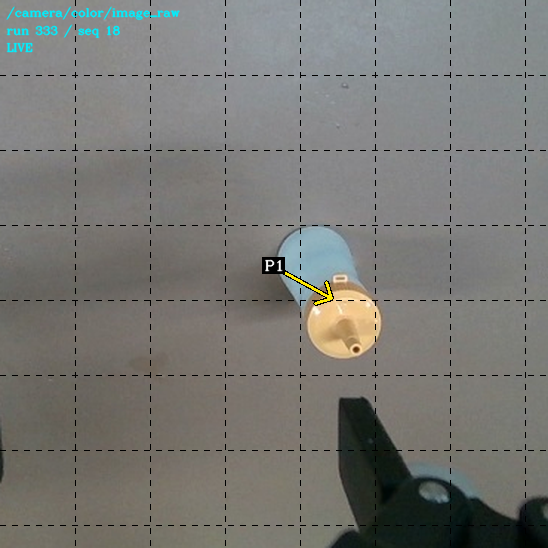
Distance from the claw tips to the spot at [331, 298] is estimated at 26.2 centimetres.
